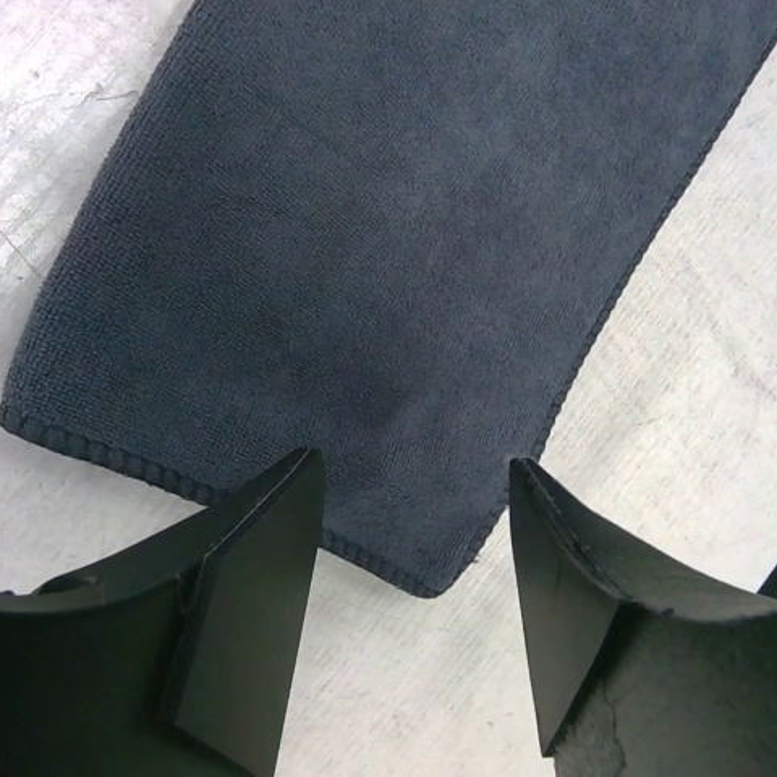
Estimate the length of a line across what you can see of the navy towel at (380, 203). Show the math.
Actual size ≈ 14.2 cm
Endpoints: (156, 74), (598, 328)
Size in the image = √((598 - 156)² + (328 - 74)²) = 510 px
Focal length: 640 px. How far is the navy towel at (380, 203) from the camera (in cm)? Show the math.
Depth = focal length · actual size / size in the image = 640 · 14.2 / 510 = 17.8 cm
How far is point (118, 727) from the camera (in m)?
0.062
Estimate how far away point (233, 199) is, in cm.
15.1
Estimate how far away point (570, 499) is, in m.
0.114
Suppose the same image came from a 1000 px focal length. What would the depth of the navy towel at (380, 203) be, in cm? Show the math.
Depth = focal length · actual size / size in the image = 1000 · 14.2 / 510 = 27.8 cm
